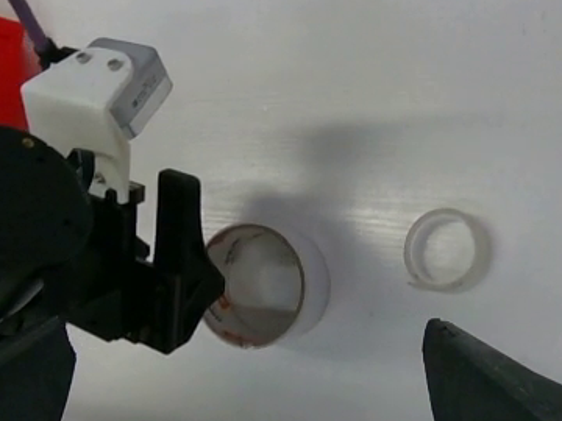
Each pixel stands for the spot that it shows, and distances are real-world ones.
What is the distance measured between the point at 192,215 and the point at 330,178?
0.473 ft

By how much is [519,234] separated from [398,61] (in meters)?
0.141

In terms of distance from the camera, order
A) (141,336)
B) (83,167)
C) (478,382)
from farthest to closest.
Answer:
1. (141,336)
2. (83,167)
3. (478,382)

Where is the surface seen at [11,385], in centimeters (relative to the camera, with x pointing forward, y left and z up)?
(11.3, 5.1, -3.3)

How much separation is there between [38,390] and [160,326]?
20.4 centimetres

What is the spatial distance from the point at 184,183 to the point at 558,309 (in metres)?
0.235

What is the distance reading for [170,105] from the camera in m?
0.495

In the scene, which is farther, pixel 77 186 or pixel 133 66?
pixel 133 66

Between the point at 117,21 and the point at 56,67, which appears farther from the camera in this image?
the point at 117,21

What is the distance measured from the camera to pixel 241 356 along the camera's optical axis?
17.58 inches

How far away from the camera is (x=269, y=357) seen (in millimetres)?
437

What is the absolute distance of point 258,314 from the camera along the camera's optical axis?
443 mm

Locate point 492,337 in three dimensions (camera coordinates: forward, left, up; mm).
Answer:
(380, -132, -80)

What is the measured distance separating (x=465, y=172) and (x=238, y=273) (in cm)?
17.5

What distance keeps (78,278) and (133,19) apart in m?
0.302

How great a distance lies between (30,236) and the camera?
0.655ft

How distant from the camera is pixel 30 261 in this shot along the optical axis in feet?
0.643

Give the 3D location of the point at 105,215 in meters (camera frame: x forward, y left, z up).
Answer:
(0.295, 0.085, -0.003)

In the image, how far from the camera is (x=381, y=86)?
42.7 centimetres

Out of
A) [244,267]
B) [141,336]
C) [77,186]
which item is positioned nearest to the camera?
[77,186]

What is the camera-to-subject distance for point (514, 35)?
1.301 ft

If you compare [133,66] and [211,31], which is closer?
[133,66]

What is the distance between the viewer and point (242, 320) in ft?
1.467
